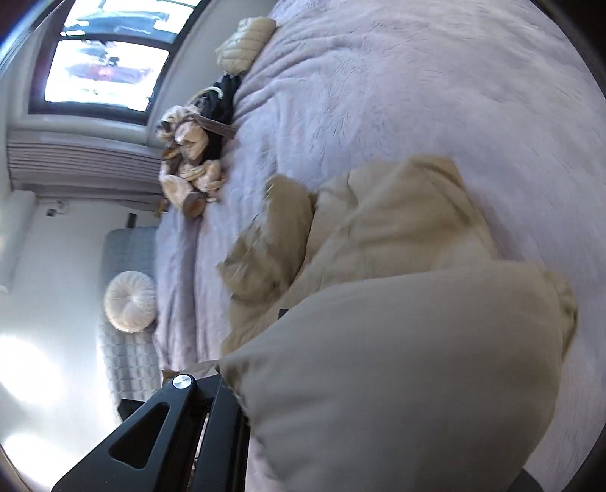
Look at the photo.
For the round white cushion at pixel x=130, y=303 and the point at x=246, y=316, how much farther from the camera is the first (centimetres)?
65.1 cm
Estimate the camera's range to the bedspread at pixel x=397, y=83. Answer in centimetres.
23.9 cm
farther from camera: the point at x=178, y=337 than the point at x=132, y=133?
no
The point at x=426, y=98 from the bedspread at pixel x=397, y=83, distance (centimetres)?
5.9 cm
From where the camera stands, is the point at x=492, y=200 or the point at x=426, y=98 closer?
the point at x=492, y=200
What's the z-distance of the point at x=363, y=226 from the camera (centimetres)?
22.4 cm
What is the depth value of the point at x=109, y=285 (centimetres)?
108.6 cm
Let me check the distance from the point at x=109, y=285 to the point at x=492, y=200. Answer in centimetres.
164.0 cm
